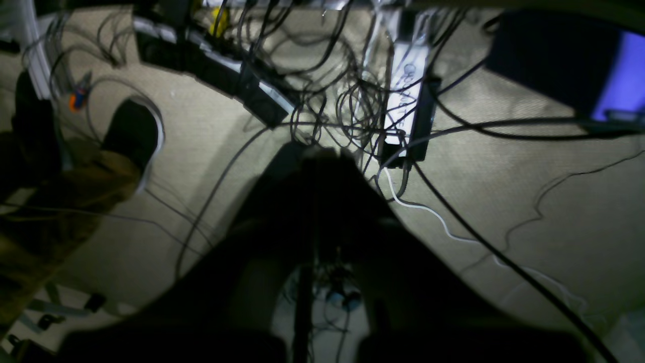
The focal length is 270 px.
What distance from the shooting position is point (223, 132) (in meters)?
0.77

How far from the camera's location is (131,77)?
27.71 inches

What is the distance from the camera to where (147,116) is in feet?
2.37

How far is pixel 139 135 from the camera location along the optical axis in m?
0.75

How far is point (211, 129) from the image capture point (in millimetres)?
766

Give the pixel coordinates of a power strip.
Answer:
(405,95)
